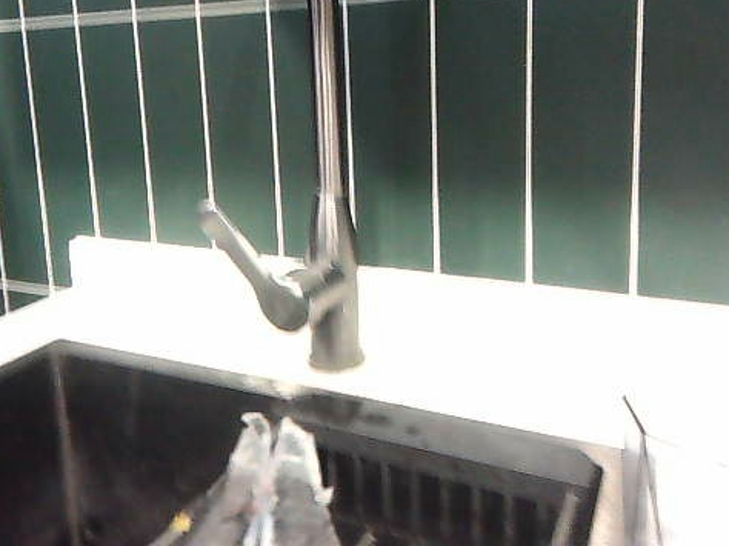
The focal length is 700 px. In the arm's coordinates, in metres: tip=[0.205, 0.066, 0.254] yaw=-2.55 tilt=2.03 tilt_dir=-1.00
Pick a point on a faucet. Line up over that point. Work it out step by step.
Faucet: at (326, 114)
Spot straight below the gripper: below the picture
Offset right in the picture ≈ -0.002 m
Offset up in the picture ≈ 0.433 m
Picture right, in the arm's axes = (cos(yaw), sin(yaw)) = (cos(-2.55), sin(-2.55)) = (-0.830, -0.558)
Picture up, in the arm's axes = (-sin(yaw), cos(yaw)) = (0.558, -0.830)
Move = offset right × picture right + offset up × picture up = -0.002 × (-0.830, -0.558) + 0.433 × (0.558, -0.830) = (0.243, -0.358) m
New position = tip + move = (0.205, 0.066) + (0.243, -0.358) = (0.448, -0.292) m
Distance to move = √(0.243² + (-0.358)²) = 0.433 m
Already lined up (within 0.02 m)? 0.433 ≥ 0.02, so no
